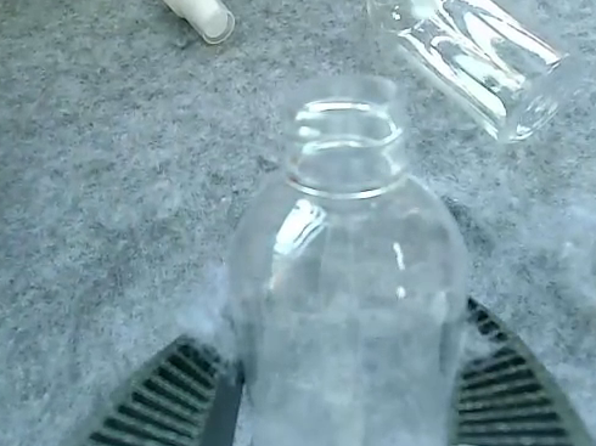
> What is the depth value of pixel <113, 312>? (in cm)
Roughly 19.0 cm.
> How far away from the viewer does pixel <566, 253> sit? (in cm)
20.2 cm.
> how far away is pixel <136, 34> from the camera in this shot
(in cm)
About 26.5 cm from the camera.
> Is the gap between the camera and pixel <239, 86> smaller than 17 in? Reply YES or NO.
YES
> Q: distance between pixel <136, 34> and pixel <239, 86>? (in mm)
Estimated: 62 mm.
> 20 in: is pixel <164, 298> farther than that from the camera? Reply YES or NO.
NO
